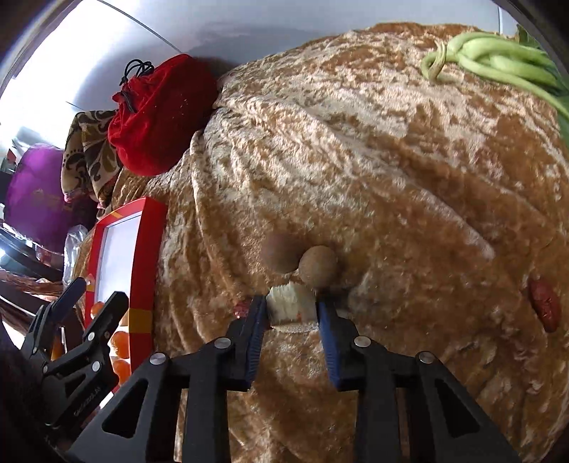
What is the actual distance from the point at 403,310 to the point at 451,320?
0.087 ft

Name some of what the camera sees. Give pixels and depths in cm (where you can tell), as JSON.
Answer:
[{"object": "crumpled golden velvet cloth", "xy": [391, 178], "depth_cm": 9.1}, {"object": "wrinkled red date", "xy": [544, 308]}]

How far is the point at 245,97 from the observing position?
0.159 m

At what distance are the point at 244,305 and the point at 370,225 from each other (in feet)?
0.306

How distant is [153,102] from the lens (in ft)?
0.513

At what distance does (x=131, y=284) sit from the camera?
0.168m

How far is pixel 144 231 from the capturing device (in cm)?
18.5

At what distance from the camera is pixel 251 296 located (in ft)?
0.460

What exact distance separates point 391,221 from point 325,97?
0.105 meters

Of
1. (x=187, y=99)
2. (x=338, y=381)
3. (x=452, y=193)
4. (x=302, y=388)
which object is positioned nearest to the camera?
(x=338, y=381)

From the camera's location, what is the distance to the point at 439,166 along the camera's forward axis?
3.46 inches

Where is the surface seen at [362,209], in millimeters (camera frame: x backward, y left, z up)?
(-112, -39, 19)

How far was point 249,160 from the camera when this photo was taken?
156 mm

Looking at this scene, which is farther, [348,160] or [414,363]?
[348,160]

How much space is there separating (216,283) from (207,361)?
9.6 cm

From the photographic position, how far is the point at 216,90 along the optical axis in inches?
8.27

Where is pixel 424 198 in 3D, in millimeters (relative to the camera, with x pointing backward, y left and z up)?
(-83, -60, 21)

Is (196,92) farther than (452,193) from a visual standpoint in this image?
Yes
